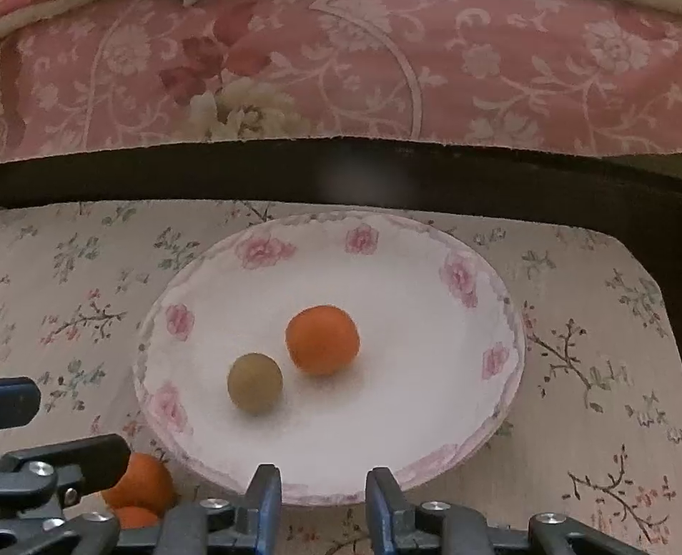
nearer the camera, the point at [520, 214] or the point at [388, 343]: The point at [388, 343].
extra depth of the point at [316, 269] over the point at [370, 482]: 0.18 metres.
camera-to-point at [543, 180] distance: 0.33 metres.
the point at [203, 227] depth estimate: 0.37 metres.
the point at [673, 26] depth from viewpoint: 0.27 metres.
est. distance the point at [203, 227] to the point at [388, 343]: 0.17 metres.
